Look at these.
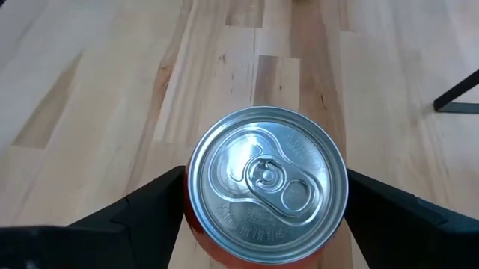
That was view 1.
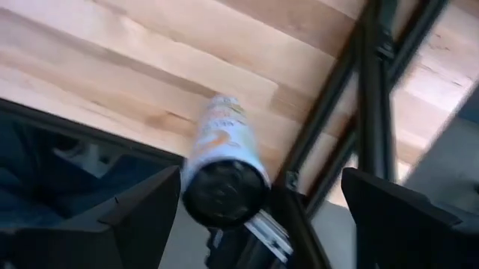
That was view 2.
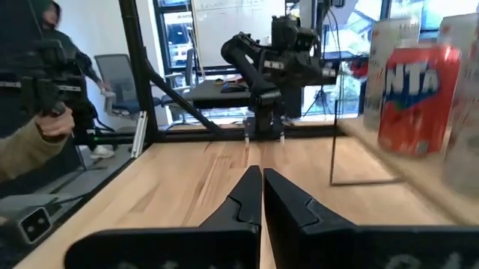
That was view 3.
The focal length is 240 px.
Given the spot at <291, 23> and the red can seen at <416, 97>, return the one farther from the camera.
The spot at <291, 23>.
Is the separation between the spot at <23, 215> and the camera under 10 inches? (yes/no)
No.
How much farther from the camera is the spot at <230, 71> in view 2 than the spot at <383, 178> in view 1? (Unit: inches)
3 inches.
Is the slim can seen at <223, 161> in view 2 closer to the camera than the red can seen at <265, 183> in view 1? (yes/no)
No.
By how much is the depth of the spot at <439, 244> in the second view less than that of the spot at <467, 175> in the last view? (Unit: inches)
6 inches.
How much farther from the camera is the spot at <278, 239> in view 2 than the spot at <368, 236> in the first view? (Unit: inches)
7 inches.
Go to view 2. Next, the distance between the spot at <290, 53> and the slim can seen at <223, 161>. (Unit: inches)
Approximately 7 inches.
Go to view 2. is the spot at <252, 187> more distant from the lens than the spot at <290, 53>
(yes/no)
No.
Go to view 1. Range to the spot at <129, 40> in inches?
Approximately 11 inches.
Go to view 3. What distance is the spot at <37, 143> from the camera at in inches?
Approximately 20 inches.
